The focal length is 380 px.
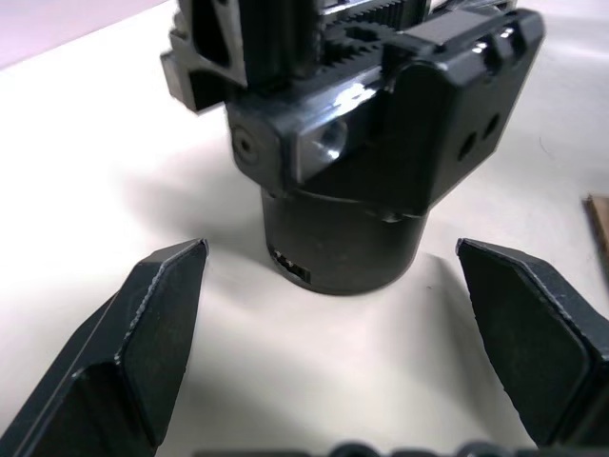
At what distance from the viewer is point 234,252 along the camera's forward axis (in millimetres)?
111

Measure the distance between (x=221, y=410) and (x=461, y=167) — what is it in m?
0.072

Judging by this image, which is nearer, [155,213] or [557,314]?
[557,314]

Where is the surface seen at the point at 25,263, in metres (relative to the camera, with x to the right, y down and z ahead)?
(-0.084, 0.012, 0.109)

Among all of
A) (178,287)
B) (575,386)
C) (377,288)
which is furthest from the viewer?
(377,288)

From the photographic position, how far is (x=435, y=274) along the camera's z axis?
10.7 centimetres

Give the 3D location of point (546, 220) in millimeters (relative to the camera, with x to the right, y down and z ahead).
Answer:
(81, -1, 122)

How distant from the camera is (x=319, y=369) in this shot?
0.086 m

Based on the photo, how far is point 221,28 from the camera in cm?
5.6

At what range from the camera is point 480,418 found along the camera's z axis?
0.079 metres

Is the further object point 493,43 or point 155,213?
point 155,213

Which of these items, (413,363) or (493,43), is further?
(413,363)

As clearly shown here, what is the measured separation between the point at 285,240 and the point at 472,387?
0.056 meters

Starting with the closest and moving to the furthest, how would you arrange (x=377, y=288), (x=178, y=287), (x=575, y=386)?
(x=575, y=386)
(x=178, y=287)
(x=377, y=288)

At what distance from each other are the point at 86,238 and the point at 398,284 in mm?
97

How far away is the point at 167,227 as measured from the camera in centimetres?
11.8

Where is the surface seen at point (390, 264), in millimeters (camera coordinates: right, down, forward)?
(23, 10, 98)

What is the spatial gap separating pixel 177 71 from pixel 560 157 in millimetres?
150

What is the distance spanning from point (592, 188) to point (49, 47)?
1.014ft

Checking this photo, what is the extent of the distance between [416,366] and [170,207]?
0.297 ft

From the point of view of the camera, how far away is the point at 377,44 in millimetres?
65

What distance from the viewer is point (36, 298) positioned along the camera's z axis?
0.100 m

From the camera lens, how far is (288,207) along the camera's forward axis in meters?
0.087
